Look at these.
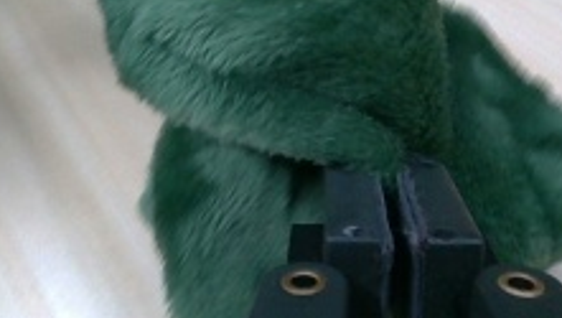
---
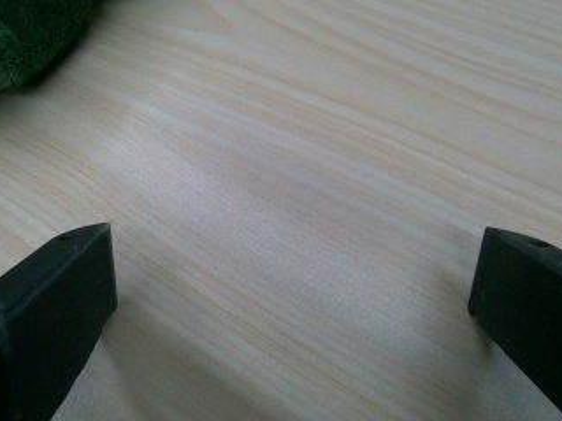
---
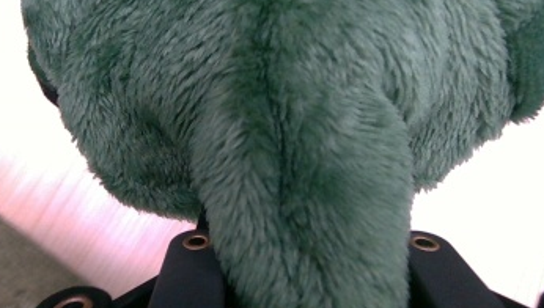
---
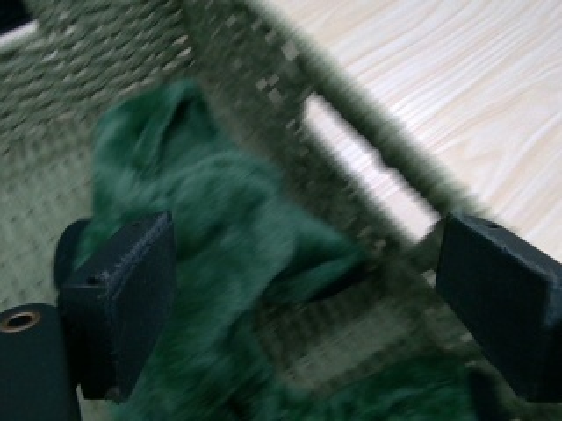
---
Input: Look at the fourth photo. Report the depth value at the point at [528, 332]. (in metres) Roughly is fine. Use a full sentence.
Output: The camera is separated from the point at [528, 332] by 0.07 m.
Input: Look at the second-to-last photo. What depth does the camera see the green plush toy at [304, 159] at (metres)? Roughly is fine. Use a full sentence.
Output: The distance between the lens and the green plush toy at [304, 159] is 0.07 m.
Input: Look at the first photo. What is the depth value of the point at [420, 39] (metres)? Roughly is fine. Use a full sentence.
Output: From the lens, the point at [420, 39] is about 0.09 m away.
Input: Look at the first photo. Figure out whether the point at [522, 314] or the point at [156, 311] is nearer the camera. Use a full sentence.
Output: The nearer to the camera, of the point at [156, 311] and the point at [522, 314], is the point at [522, 314].
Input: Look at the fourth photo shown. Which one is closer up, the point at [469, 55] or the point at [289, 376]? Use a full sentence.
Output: For the point at [469, 55] versus the point at [289, 376], closer to the camera is the point at [289, 376].
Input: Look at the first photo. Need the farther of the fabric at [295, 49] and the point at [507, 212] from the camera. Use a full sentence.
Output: Comparing the fabric at [295, 49] with the point at [507, 212], the object at greater depth is the point at [507, 212].
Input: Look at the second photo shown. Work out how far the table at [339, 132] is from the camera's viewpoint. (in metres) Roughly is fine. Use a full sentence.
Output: From the lens, the table at [339, 132] is about 0.13 m away.
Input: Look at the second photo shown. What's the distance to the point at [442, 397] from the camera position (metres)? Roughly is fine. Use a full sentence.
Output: The range from the camera to the point at [442, 397] is 0.09 m.
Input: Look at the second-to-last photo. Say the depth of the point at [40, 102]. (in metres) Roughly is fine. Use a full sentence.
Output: In camera coordinates, the point at [40, 102] has a depth of 0.28 m.
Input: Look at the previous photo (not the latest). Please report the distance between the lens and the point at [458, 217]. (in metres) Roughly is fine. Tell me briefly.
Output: The point at [458, 217] sits 0.27 m from the camera.
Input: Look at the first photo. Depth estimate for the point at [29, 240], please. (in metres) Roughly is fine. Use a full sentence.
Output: The point at [29, 240] appears at a camera distance of 0.22 m.
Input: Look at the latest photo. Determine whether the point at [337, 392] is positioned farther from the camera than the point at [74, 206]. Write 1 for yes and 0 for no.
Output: 0
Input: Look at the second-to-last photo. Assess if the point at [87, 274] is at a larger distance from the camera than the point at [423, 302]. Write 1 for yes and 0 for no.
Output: 1
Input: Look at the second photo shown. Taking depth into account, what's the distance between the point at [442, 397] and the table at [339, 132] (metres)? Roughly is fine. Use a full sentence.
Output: In the real scene, the point at [442, 397] and the table at [339, 132] are separated by 0.08 m, point to point.
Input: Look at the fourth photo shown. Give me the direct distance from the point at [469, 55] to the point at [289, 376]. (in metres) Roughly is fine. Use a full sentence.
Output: The Euclidean distance from the point at [469, 55] to the point at [289, 376] measures 0.29 m.
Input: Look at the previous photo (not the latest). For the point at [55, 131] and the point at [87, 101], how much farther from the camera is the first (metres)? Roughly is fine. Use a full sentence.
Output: The point at [55, 131] is more remote from the camera than the point at [87, 101] by 0.19 m.
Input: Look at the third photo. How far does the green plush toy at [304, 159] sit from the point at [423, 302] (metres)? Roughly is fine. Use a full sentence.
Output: The point at [423, 302] and the green plush toy at [304, 159] are 0.03 m apart.
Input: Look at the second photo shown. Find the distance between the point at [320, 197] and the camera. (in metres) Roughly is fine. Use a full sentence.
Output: The distance from the camera to the point at [320, 197] is 0.11 m.
